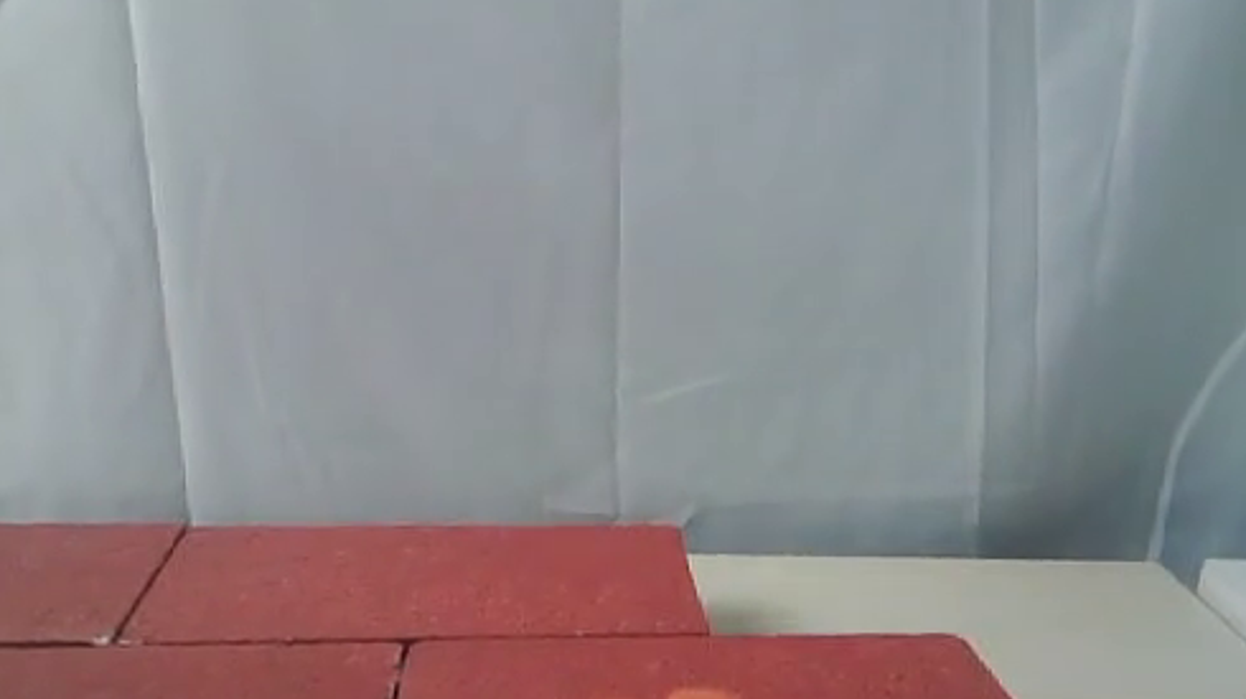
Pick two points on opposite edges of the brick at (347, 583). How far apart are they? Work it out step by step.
Real span ≈ 23.2 cm
Edges: (156, 583), (692, 583)
Span in pixels = 692 - 156 = 536 px
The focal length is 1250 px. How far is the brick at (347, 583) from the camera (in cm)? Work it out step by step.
Depth = focal length × real span / span in pixels = 1250 × 23.2 / 536 = 54.1 cm
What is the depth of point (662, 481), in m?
0.733
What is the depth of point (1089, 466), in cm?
74.3
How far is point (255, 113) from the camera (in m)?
0.650
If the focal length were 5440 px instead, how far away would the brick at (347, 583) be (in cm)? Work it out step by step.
Depth = focal length × real span / span in pixels = 5440 × 23.2 / 536 = 235.5 cm
